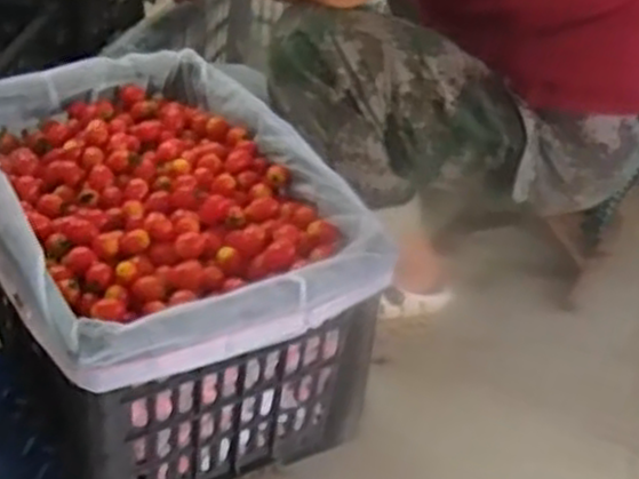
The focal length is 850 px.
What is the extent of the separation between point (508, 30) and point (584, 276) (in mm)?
525

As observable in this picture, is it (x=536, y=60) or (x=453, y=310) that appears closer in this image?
(x=536, y=60)

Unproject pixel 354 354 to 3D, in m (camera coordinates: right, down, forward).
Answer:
(0.038, 0.126, 0.923)

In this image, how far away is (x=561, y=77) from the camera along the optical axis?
1.092 meters

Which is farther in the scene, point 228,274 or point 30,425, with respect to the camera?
point 30,425

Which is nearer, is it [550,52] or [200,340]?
[200,340]

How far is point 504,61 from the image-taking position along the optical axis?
42.31 inches

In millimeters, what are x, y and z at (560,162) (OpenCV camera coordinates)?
(314, -99, 1135)

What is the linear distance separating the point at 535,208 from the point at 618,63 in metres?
0.209

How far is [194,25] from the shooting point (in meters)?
1.562

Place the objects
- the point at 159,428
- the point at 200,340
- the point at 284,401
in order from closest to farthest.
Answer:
the point at 200,340, the point at 159,428, the point at 284,401

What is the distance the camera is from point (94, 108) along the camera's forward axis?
105.6cm

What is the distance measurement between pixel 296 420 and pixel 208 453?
111 millimetres

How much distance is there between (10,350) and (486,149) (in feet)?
2.160

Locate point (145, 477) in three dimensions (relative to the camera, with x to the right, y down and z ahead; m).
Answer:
(-0.178, 0.243, 0.855)

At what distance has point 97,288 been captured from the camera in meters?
0.818

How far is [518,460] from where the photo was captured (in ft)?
3.732

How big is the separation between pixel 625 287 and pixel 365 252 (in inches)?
28.89

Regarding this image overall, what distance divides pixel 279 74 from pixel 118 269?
0.421 meters

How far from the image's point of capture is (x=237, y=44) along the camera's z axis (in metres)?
1.696

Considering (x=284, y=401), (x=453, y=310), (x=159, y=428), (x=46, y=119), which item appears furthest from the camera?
(x=453, y=310)

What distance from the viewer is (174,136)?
1.033m

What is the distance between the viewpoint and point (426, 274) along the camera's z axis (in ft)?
4.504
